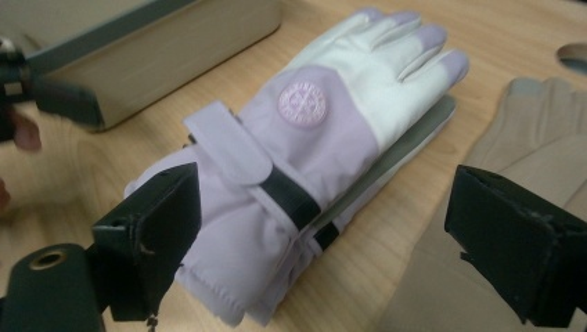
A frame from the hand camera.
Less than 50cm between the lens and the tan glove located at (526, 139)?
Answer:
yep
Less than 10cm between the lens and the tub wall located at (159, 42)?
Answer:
nope
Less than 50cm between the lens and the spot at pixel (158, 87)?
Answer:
yep
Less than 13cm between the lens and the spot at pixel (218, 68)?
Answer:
nope
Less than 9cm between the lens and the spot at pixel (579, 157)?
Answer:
nope
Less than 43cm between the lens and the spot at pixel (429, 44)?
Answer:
yep
